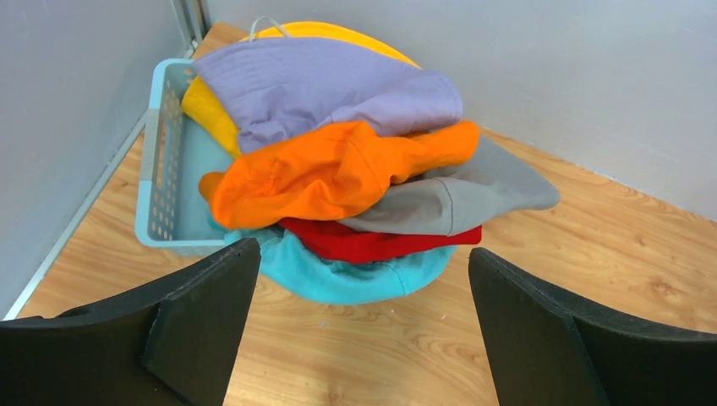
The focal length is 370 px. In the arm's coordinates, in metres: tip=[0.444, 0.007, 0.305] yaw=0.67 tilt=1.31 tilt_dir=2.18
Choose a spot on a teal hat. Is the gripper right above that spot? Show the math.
Teal hat: at (355, 275)
Spot straight below the gripper: (311, 328)
Offset right in the picture: about 0.026 m
Offset up in the picture: about 0.032 m
Picture right, in the arm's axes = (cos(yaw), sin(yaw)) = (cos(0.67), sin(0.67)) = (0.784, 0.621)
Picture up, in the arm's axes = (-sin(yaw), cos(yaw)) = (-0.621, 0.784)
Move = offset right * picture right + offset up * picture up = 0.026 * (0.784, 0.621) + 0.032 * (-0.621, 0.784) = (0.001, 0.041) m
Target = tip + move = (0.444, 0.007) + (0.001, 0.041) = (0.445, 0.048) m
Distance to move = sqrt(0.001^2 + 0.041^2) = 0.041 m
Lined up (within 0.02 m)? 0.041 >= 0.02, so no
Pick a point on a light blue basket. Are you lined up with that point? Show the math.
Light blue basket: at (161, 183)
Spot straight below the gripper: (311, 328)
Offset right in the picture: about -0.166 m
Offset up in the picture: about 0.126 m
Picture right, in the arm's axes = (cos(yaw), sin(yaw)) = (cos(0.67), sin(0.67)) = (0.784, 0.621)
Picture up, in the arm's axes = (-sin(yaw), cos(yaw)) = (-0.621, 0.784)
Move = offset right * picture right + offset up * picture up = -0.166 * (0.784, 0.621) + 0.126 * (-0.621, 0.784) = (-0.208, -0.004) m
Target = tip + move = (0.444, 0.007) + (-0.208, -0.004) = (0.236, 0.003) m
Distance to move = sqrt((-0.208)^2 + (-0.004)^2) = 0.208 m
Lined up (within 0.02 m)? 0.208 >= 0.02, so no
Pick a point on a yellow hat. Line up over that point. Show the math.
Yellow hat: at (207, 110)
Spot straight below the gripper: (311, 328)
Offset right in the picture: about -0.142 m
Offset up in the picture: about 0.227 m
Picture right, in the arm's axes = (cos(yaw), sin(yaw)) = (cos(0.67), sin(0.67)) = (0.784, 0.621)
Picture up, in the arm's axes = (-sin(yaw), cos(yaw)) = (-0.621, 0.784)
Move = offset right * picture right + offset up * picture up = -0.142 * (0.784, 0.621) + 0.227 * (-0.621, 0.784) = (-0.252, 0.090) m
Target = tip + move = (0.444, 0.007) + (-0.252, 0.090) = (0.192, 0.097) m
Distance to move = sqrt((-0.252)^2 + 0.090^2) = 0.268 m
Lined up already (within 0.02 m)? 0.268 >= 0.02, so no
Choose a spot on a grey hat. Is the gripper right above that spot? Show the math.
Grey hat: at (460, 194)
Spot straight below the gripper: (311, 328)
Offset right in the picture: about 0.106 m
Offset up in the picture: about 0.095 m
Picture right, in the arm's axes = (cos(yaw), sin(yaw)) = (cos(0.67), sin(0.67)) = (0.784, 0.621)
Picture up, in the arm's axes = (-sin(yaw), cos(yaw)) = (-0.621, 0.784)
Move = offset right * picture right + offset up * picture up = 0.106 * (0.784, 0.621) + 0.095 * (-0.621, 0.784) = (0.024, 0.140) m
Target = tip + move = (0.444, 0.007) + (0.024, 0.140) = (0.468, 0.147) m
Distance to move = sqrt(0.024^2 + 0.140^2) = 0.142 m
Lined up (within 0.02 m)? 0.142 >= 0.02, so no
